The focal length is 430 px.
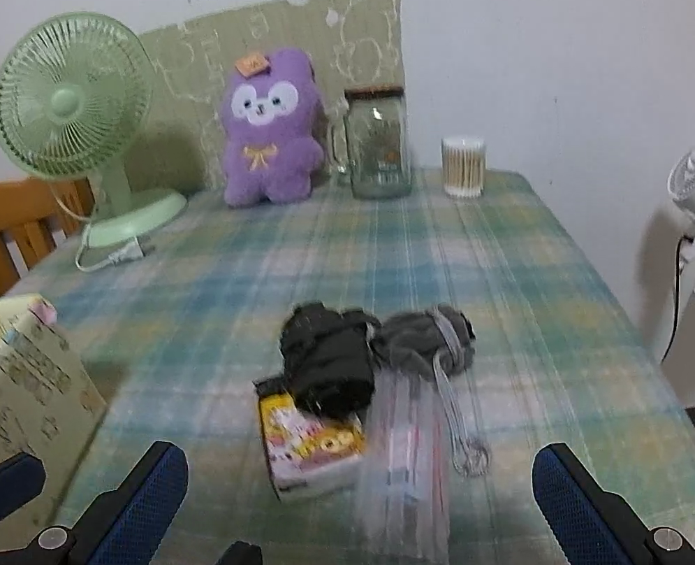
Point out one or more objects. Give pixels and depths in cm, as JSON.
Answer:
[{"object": "plaid-covered table", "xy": [503, 278], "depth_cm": 35.2}]

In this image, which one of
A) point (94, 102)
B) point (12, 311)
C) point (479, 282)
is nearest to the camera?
point (12, 311)

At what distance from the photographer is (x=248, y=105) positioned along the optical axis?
523 mm

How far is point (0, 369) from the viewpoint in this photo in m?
0.169

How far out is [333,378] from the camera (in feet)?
0.637

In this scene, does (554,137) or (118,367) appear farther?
(554,137)

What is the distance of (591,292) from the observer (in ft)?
1.059

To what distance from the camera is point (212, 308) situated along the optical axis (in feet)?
1.182

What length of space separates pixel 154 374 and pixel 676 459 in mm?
351

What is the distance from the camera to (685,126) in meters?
0.527

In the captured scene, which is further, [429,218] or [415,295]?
[429,218]

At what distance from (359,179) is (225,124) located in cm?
20.4

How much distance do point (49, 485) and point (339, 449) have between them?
0.585 ft

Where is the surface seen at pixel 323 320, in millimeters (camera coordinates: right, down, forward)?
(-14, 21, 239)

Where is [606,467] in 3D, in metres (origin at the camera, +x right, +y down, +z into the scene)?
(0.139, 0.095, 0.184)

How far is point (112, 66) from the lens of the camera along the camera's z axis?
407 mm

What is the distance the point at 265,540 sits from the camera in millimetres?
177

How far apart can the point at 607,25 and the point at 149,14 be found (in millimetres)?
684
